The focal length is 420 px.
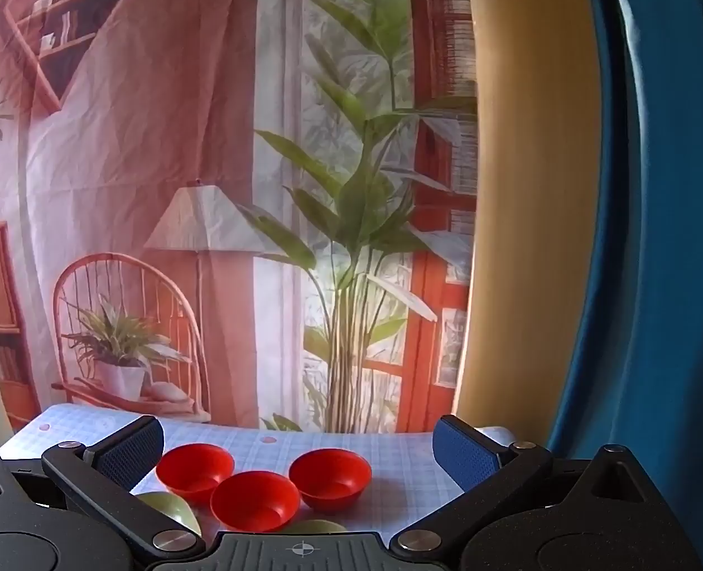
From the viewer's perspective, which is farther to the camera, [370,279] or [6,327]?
[6,327]

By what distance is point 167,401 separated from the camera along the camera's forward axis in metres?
0.84

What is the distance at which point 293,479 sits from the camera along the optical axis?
0.54 meters

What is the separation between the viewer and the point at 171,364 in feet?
2.67

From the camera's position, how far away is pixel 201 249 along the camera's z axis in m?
0.75

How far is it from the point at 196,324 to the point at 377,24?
0.67 metres

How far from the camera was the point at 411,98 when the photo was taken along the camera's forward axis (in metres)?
0.67

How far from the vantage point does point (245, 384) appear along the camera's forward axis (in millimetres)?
815

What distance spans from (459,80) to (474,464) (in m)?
0.71

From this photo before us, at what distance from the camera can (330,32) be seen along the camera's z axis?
25.56 inches

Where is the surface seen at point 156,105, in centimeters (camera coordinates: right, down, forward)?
(-36.6, -36.2, 69.7)

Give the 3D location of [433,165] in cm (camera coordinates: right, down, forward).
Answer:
(14.4, -20.8, 69.3)

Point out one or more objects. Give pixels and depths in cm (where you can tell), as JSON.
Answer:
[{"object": "blue curtain", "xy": [679, 265]}, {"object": "table", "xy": [406, 466], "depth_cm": 63.8}, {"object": "yellow panel", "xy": [524, 182], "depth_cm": 73.4}, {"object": "large printed backdrop", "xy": [228, 182], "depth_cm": 72.1}]

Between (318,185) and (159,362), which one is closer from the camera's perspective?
(318,185)

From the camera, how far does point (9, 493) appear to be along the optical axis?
51 millimetres

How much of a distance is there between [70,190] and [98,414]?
1.617 feet

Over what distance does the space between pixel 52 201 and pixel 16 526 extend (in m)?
0.97

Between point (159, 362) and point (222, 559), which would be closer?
point (222, 559)
